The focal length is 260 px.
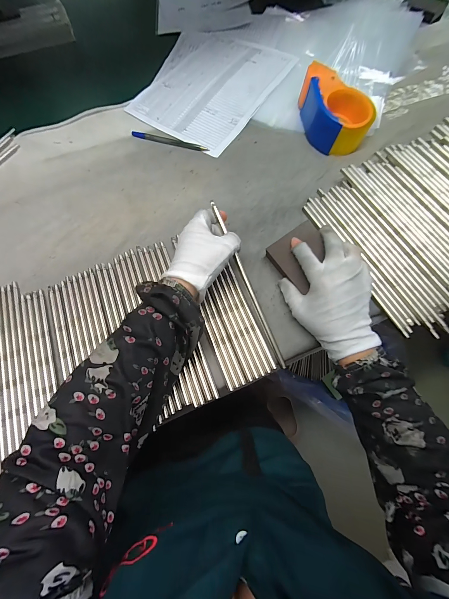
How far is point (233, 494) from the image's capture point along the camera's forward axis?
0.984 feet

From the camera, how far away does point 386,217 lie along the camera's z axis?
1.204 feet

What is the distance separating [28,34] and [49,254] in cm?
53.3

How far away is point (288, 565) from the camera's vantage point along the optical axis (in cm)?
18.8

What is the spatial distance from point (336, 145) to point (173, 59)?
15.65 inches

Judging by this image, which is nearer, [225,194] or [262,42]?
[225,194]

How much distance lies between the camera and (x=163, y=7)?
2.004ft

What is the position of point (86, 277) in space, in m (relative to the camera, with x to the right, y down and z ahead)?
(-0.191, -0.031, 0.357)

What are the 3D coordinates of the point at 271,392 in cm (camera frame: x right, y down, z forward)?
(17.0, 33.0, 92.1)

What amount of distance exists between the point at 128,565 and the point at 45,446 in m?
0.10

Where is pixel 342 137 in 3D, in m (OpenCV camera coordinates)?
(0.188, -0.258, 0.411)

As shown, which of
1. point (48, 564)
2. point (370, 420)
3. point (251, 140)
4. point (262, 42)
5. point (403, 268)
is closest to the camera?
point (48, 564)

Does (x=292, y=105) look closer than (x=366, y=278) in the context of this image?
No

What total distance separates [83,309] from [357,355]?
13.43 inches

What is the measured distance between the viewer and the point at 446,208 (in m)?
0.36

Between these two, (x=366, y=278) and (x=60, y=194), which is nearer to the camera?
(x=366, y=278)

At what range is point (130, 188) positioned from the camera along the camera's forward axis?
413mm

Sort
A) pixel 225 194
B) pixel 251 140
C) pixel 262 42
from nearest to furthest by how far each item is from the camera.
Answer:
pixel 225 194 → pixel 251 140 → pixel 262 42

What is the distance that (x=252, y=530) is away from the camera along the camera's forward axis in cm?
21.4

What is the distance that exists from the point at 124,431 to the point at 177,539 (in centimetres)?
9.2

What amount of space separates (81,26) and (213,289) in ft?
2.37

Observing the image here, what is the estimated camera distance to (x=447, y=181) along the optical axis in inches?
14.43

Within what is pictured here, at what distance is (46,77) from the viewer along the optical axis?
549 mm
